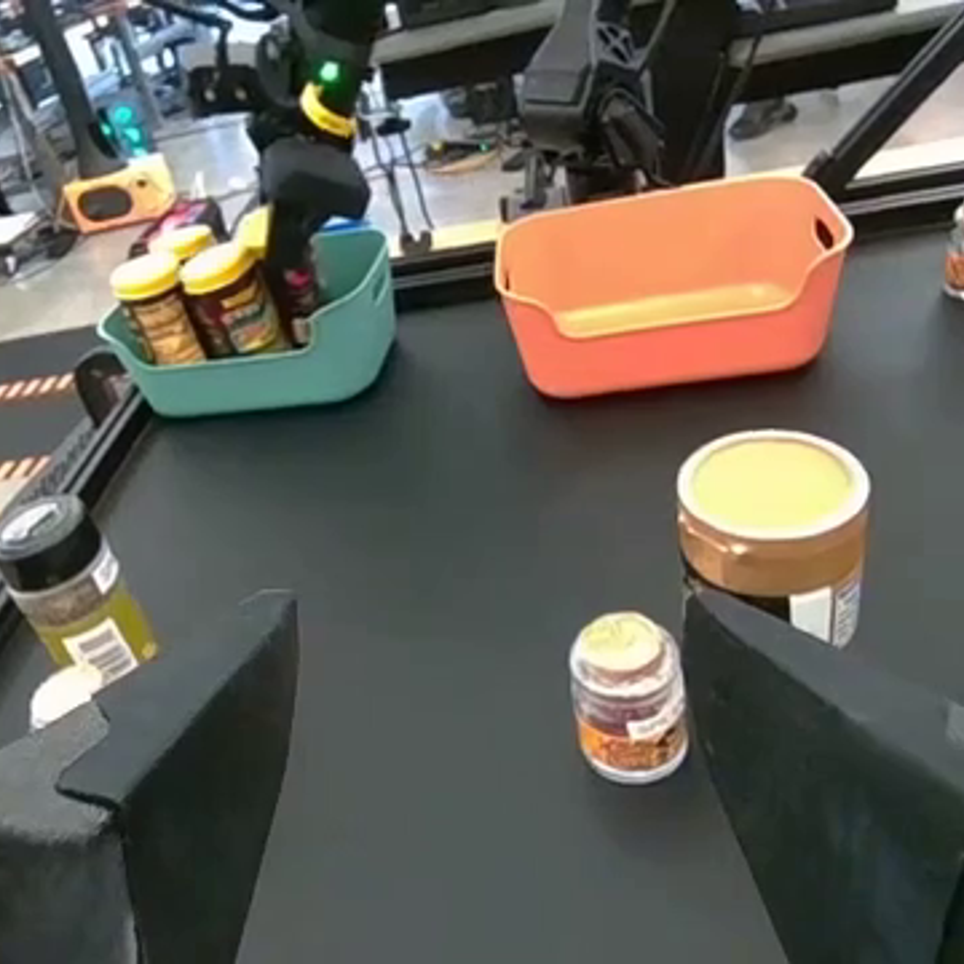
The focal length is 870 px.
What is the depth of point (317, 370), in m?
0.605
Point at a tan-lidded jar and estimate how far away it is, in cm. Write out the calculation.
Location: (769, 483)
Edges: (679, 526), (863, 543)
Span in the image = √((863 − 679)² + (543 − 526)²) = 185 px
Physical span ≈ 5.6 cm
Depth = focal length × physical span ÷ span in the image = 870 × 5.6 ÷ 185 = 26.3 cm
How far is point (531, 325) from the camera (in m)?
0.534
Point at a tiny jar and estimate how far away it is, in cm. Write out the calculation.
Location: (627, 673)
Edges: (621, 613), (635, 784)
Span in the image = √((635 − 621)² + (784 − 613)²) = 172 px
Physical span ≈ 6.6 cm
Depth = focal length × physical span ÷ span in the image = 870 × 6.6 ÷ 172 = 33.4 cm
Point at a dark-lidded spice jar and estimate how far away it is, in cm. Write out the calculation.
Location: (223, 271)
Edges: (209, 251), (251, 355)
Span in the image = √((251 − 209)² + (355 − 251)²) = 112 px
Physical span ≈ 7.7 cm
Depth = focal length × physical span ÷ span in the image = 870 × 7.7 ÷ 112 = 59.8 cm
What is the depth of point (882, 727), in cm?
6.8
